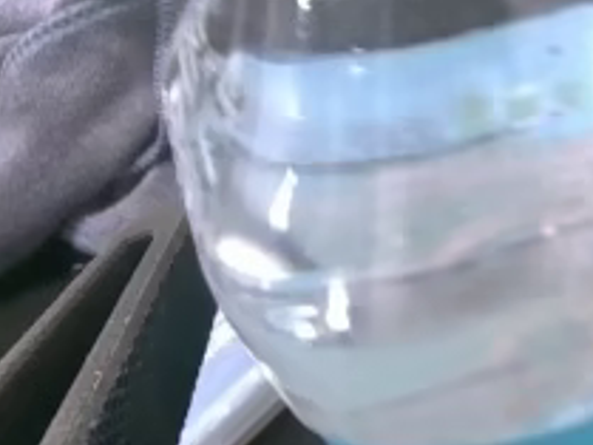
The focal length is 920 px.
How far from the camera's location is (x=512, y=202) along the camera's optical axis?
0.07m

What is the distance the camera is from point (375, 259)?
0.07 m

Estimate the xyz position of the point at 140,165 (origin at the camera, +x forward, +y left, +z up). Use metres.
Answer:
(0.268, 0.041, 0.015)

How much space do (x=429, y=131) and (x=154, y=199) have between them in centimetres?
19.8

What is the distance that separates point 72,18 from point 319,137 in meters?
0.21

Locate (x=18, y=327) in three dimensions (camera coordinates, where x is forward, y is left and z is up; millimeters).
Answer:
(263, 72, -28)

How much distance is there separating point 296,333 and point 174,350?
3.8cm

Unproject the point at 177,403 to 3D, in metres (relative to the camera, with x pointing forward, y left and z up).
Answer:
(0.111, 0.013, -0.021)

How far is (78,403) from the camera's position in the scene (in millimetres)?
93

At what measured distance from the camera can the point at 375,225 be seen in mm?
71

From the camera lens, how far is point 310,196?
7.3 cm

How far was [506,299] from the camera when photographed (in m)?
0.07

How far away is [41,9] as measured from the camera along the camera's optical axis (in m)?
0.28

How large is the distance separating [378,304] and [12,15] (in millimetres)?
241

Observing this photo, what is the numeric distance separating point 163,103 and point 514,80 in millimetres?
207

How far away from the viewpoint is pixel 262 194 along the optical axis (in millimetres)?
76

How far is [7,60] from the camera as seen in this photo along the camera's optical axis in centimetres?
27.6
